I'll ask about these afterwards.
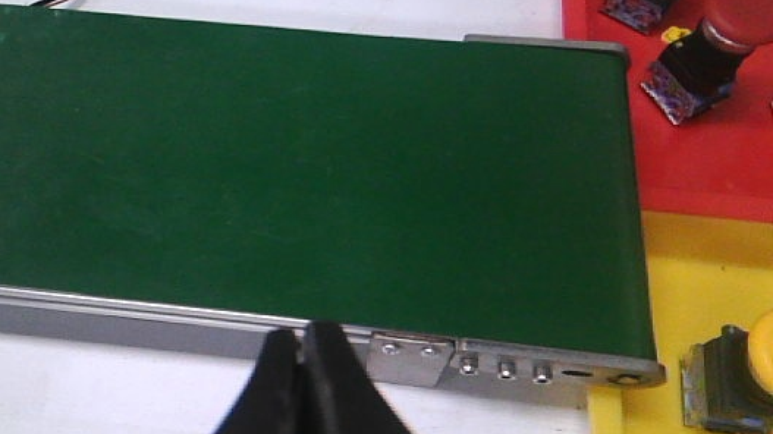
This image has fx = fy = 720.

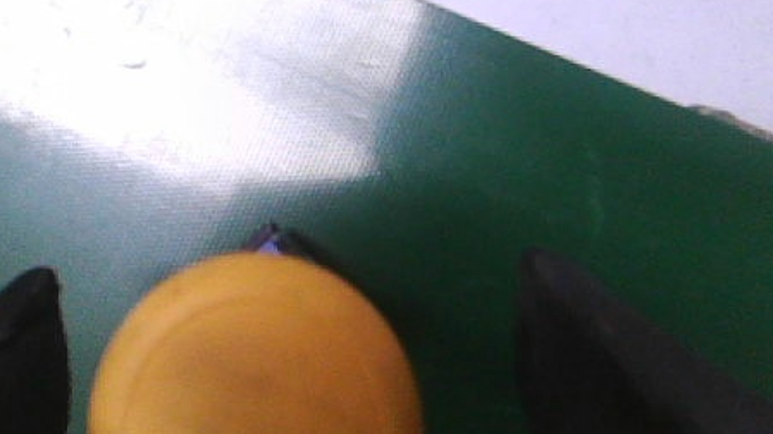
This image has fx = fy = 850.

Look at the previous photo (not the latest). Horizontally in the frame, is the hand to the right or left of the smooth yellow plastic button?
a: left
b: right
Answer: a
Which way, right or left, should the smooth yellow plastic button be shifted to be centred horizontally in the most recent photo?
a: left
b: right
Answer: b
